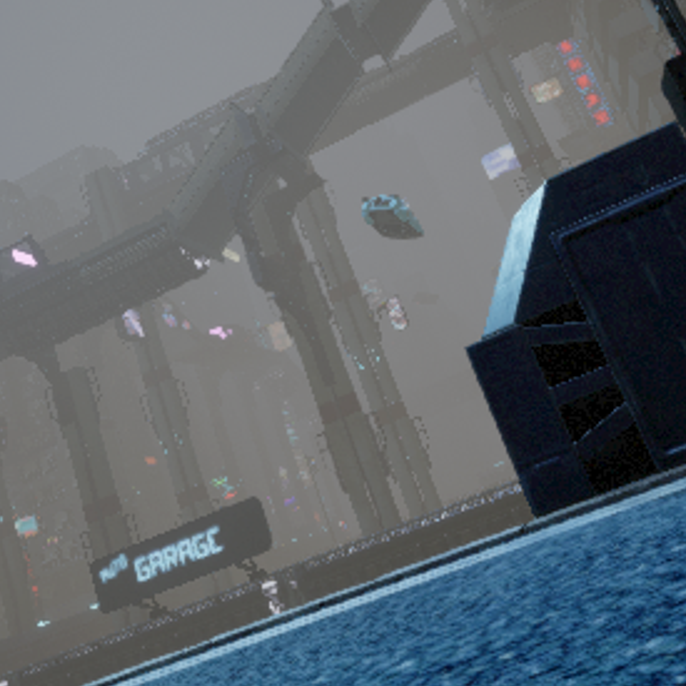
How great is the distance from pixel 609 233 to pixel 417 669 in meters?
3.94

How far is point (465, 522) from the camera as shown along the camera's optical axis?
1199 inches

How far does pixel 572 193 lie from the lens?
5.20m

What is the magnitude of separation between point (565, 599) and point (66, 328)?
148 ft

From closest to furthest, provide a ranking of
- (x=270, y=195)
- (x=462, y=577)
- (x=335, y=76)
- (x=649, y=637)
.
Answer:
1. (x=649, y=637)
2. (x=462, y=577)
3. (x=335, y=76)
4. (x=270, y=195)

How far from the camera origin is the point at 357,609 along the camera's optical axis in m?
3.64

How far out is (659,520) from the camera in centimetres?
269

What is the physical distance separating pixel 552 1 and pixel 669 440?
55910 millimetres

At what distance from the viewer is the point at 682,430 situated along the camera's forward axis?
4849 millimetres

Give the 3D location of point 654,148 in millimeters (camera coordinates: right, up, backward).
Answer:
(2036, 1283, -5065)

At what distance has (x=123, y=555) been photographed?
1270 inches

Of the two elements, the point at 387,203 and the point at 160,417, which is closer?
the point at 387,203

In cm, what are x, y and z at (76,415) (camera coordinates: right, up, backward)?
(-1584, -408, -4847)

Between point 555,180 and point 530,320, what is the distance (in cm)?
95

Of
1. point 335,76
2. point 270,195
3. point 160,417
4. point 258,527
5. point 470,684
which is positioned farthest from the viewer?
point 160,417

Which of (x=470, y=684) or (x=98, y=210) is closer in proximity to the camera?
(x=470, y=684)

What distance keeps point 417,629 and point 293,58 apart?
4100 cm

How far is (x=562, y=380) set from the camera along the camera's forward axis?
5227 mm

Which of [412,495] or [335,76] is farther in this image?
[412,495]

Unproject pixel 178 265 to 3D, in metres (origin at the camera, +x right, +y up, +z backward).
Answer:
(-8.55, 4.22, -41.77)

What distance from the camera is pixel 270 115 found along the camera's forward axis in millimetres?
40147

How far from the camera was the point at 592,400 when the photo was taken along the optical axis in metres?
5.16

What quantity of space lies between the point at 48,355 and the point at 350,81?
2406 cm
